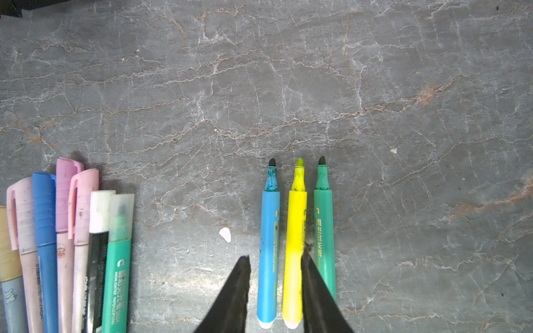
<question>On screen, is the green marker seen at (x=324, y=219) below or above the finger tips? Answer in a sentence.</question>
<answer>The green marker seen at (x=324, y=219) appears above the finger tips in the picture.</answer>
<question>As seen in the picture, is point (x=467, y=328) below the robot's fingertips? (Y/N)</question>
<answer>Y.</answer>
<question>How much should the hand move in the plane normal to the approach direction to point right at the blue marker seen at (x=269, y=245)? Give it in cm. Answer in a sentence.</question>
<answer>Go 0.1 centimetres left and 3.4 centimetres down.</answer>
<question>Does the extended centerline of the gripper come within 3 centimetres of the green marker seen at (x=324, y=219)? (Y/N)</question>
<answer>N.</answer>
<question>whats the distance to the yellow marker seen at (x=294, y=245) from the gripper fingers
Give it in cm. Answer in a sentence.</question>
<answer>I'd put it at 5.7 centimetres.</answer>
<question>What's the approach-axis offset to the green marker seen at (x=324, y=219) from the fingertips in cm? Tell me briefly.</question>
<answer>Something like 5.2 centimetres.</answer>
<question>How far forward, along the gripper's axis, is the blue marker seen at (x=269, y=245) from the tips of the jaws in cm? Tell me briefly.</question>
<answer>Something like 4.1 centimetres.</answer>
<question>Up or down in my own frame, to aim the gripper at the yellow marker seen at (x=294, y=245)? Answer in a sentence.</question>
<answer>The gripper should go down.</answer>
